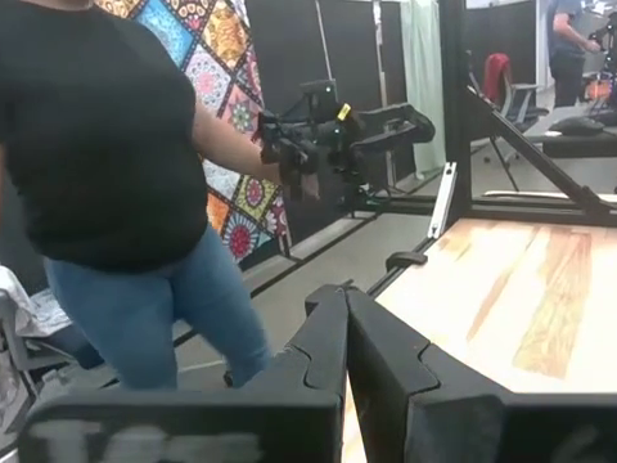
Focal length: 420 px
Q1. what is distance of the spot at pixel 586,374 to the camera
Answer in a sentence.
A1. It's about 37.6 centimetres away.

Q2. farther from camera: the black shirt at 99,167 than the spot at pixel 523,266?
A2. Yes.

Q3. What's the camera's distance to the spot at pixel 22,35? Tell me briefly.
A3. 58.8 centimetres.

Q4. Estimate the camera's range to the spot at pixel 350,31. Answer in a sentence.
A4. I'd estimate 355.7 centimetres.

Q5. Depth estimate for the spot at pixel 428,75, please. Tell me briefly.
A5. 411.0 centimetres from the camera.

